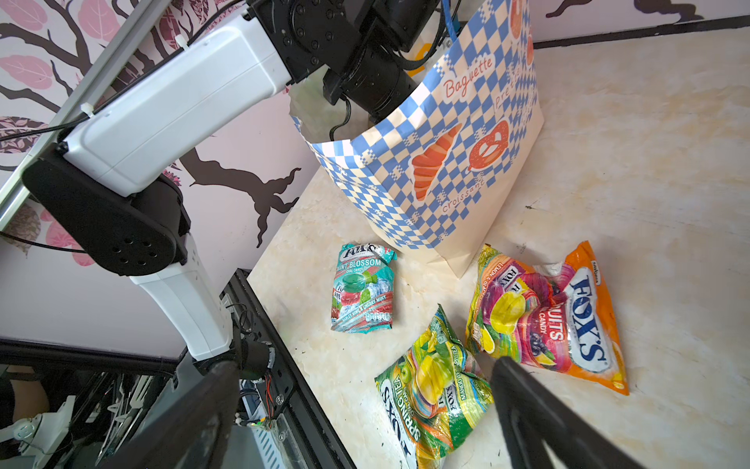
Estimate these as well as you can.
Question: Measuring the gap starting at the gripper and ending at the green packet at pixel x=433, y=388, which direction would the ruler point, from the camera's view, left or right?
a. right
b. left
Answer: a

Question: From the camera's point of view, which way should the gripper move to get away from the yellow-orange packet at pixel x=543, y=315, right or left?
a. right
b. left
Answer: b

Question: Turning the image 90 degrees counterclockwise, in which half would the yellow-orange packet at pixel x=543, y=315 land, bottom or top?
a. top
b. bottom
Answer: a

